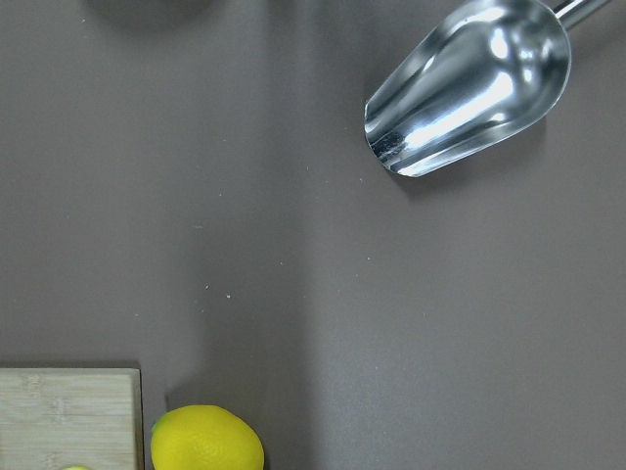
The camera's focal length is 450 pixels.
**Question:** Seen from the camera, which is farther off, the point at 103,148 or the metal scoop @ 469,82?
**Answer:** the point at 103,148

